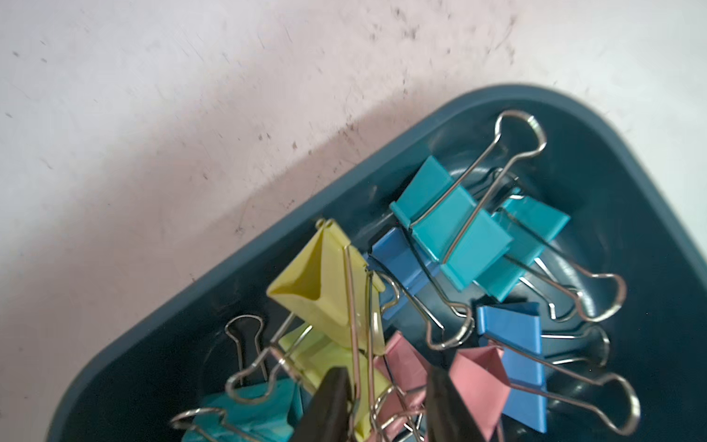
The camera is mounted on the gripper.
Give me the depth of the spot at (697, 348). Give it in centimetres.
~11.4 cm
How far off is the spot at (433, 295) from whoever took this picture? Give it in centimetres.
~17.4 cm
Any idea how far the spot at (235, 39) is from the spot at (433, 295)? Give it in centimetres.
~18.0 cm
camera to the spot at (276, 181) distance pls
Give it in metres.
~0.184 m
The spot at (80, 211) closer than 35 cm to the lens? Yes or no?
yes
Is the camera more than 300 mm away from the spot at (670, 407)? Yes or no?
no
